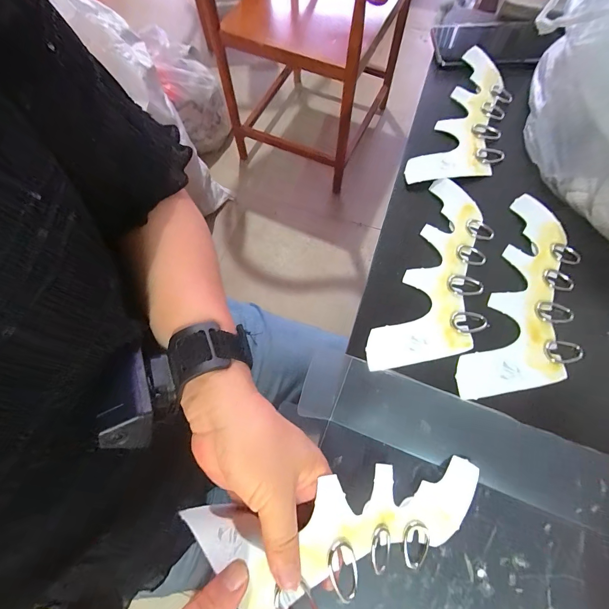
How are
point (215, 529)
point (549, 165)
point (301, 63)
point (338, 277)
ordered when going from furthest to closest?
point (338, 277), point (301, 63), point (549, 165), point (215, 529)

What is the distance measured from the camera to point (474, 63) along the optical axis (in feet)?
1.341

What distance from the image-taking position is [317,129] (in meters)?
1.444

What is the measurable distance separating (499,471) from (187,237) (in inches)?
11.92

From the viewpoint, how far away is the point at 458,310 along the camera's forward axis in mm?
297

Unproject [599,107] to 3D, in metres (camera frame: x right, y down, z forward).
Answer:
(0.262, -0.175, 0.289)

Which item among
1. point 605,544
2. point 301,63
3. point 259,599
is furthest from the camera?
point 301,63

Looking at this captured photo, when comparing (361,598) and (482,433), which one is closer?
(361,598)

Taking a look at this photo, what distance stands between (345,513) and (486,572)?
0.117 meters

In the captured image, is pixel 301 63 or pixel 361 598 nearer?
pixel 361 598

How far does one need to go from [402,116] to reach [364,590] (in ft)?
5.275

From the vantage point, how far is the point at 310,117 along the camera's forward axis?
4.645ft

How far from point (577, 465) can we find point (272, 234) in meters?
1.061

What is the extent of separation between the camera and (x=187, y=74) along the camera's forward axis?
1134 mm

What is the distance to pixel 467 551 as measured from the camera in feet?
0.775

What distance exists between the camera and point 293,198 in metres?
1.276

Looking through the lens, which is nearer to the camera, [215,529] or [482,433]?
[215,529]

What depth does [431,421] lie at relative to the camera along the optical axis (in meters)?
0.261

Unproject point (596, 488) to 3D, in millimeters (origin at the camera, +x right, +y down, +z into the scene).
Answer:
(222, 139, 246)

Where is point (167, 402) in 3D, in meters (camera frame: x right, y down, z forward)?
(-0.087, 0.063, 0.206)

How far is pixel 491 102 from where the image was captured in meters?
0.389

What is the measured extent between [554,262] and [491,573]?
271mm

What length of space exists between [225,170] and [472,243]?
118.9 cm
